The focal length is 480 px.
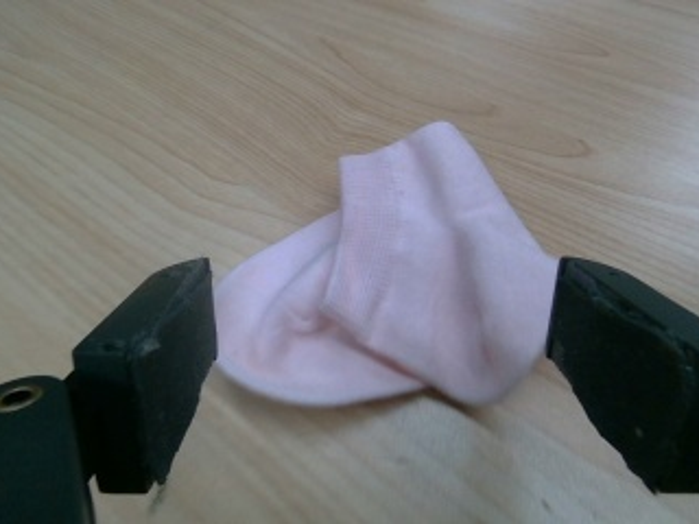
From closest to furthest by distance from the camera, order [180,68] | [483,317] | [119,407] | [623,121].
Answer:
1. [119,407]
2. [483,317]
3. [623,121]
4. [180,68]

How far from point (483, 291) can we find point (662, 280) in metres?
0.07

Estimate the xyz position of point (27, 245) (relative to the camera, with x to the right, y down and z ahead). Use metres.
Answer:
(-0.127, -0.006, 0.185)

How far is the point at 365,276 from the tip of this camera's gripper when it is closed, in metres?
0.04

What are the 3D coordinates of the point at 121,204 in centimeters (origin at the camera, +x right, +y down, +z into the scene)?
(-9.3, -2.4, 19.2)

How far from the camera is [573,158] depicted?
0.19 m

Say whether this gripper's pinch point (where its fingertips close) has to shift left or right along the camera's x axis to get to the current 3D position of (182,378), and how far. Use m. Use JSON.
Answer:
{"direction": "left", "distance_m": 0.036}

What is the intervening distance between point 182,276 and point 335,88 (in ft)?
0.52

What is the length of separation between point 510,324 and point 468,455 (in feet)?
0.13

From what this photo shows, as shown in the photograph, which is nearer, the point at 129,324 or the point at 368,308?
the point at 129,324

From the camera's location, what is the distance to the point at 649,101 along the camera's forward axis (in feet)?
0.66

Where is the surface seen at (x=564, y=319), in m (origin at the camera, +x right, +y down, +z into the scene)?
(0.042, 0.011, 0.093)

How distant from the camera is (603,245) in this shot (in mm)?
165

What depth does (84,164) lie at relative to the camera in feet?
0.68

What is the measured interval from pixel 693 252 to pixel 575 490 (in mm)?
93

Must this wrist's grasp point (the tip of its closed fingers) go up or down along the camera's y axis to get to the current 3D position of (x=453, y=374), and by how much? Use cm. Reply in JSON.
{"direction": "down", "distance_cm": 2.7}

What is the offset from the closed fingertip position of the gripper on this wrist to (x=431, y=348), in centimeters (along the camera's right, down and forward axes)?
(1.7, 1.9, 3.0)

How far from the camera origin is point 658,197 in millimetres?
174

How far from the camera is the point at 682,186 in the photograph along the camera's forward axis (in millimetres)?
176

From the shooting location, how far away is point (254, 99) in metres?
0.22

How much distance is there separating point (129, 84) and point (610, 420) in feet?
0.81

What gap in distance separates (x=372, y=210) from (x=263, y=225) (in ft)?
0.16

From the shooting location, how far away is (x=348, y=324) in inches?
5.80

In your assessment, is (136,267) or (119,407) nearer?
(119,407)

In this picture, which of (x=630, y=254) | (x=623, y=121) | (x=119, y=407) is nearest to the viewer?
(x=119, y=407)

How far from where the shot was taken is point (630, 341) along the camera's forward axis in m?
0.07

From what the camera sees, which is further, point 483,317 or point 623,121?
point 623,121
